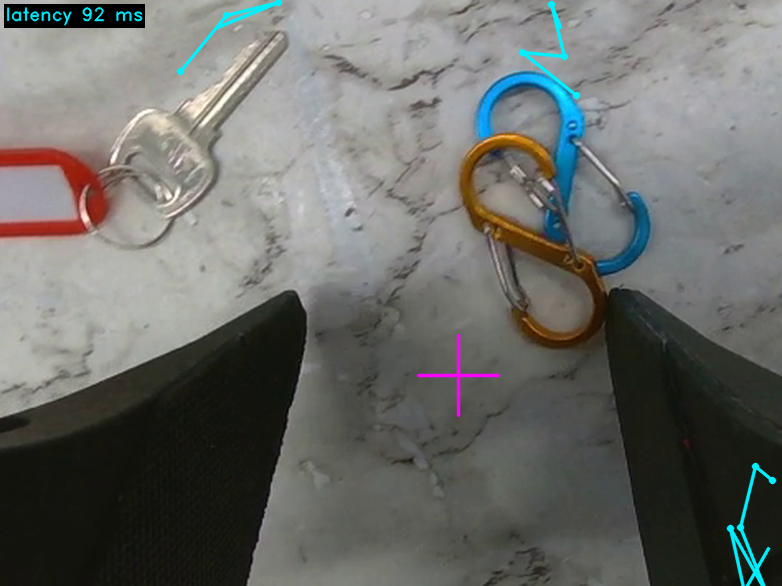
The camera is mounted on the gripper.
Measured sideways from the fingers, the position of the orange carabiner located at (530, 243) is 18 mm to the right.
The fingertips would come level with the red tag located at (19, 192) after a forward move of 23 mm.
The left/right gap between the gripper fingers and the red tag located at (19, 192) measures 103 mm to the left.
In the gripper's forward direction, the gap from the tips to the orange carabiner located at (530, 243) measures 11 mm.
